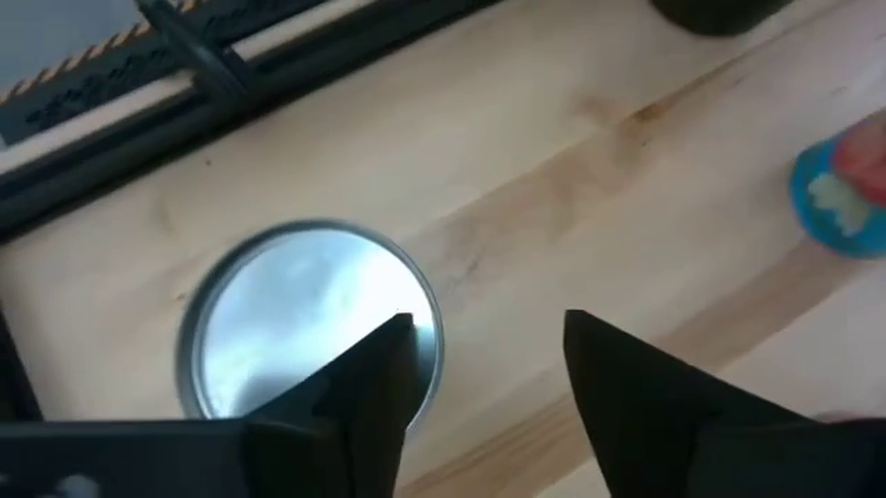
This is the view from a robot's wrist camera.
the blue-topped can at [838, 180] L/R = right
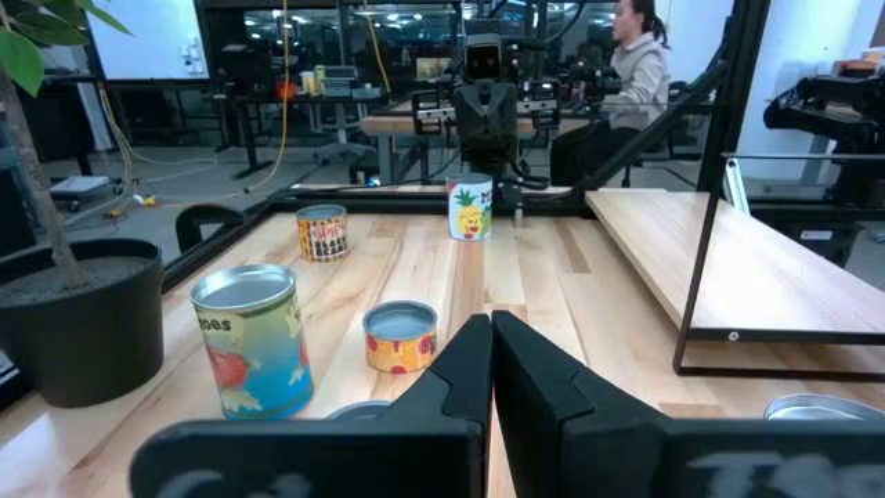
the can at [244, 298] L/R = left
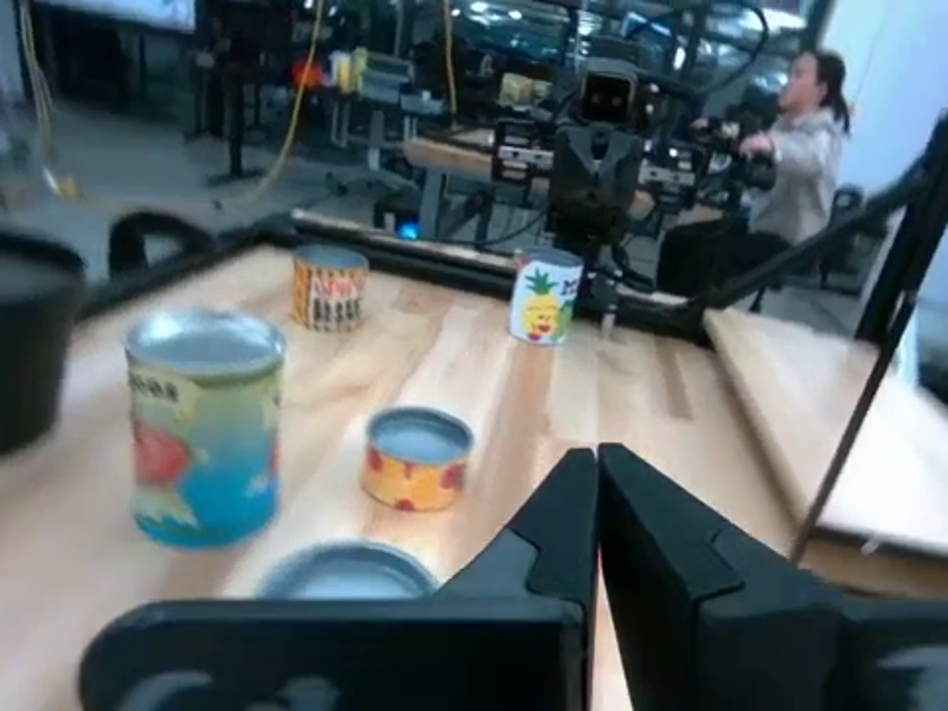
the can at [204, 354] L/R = left
